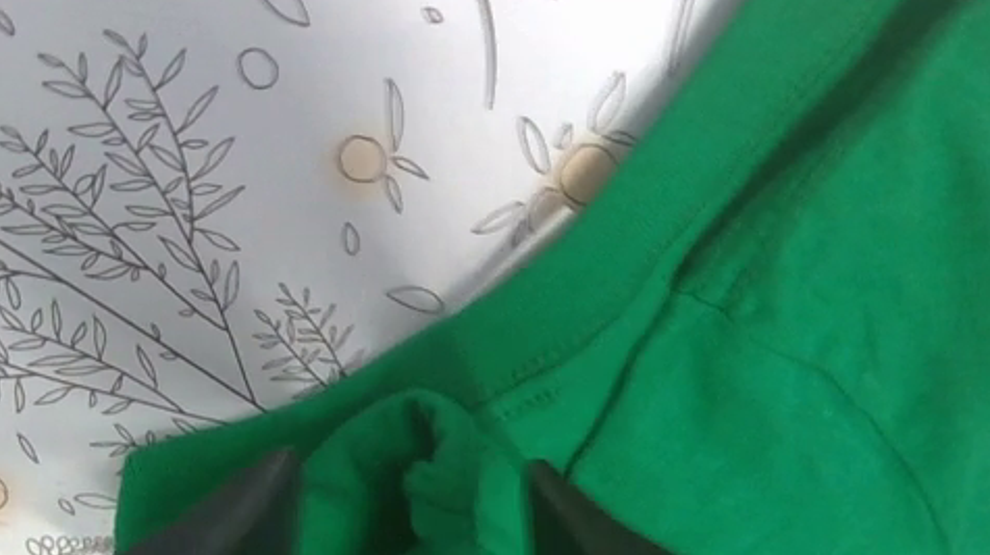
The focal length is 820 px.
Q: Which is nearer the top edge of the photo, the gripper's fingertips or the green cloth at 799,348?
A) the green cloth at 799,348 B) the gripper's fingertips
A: A
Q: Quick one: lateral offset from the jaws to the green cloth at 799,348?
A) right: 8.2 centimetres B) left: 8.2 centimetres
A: A
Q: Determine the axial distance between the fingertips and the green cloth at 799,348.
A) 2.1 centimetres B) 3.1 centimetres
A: B
